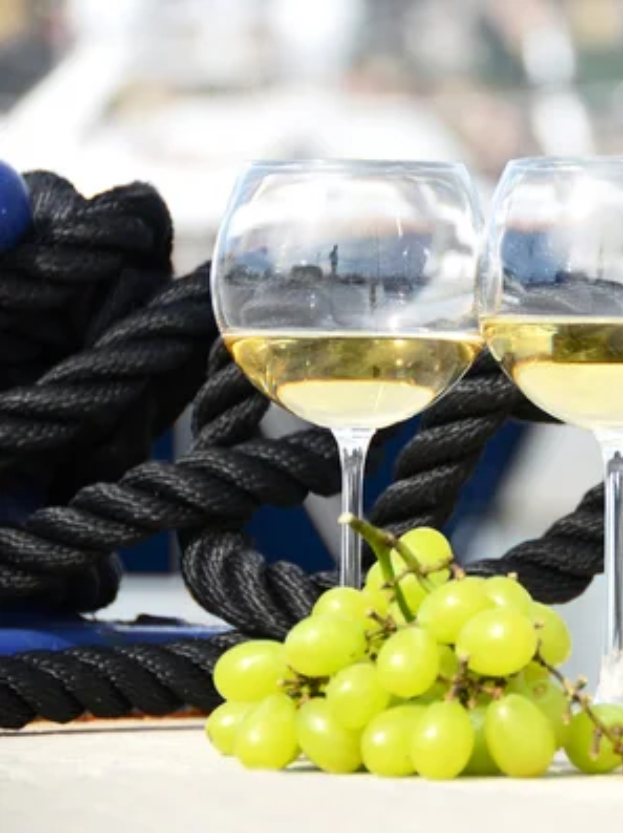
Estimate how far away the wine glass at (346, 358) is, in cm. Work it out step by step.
Edge pixels: (346, 158), (346, 514)
Actual size ~ 12.7 cm
Size in the image = 514 - 158 = 356 px
Focal length ~ 3950 px
Depth = focal length * actual size / size in the image = 3950 * 12.7 / 356 = 140.9 cm
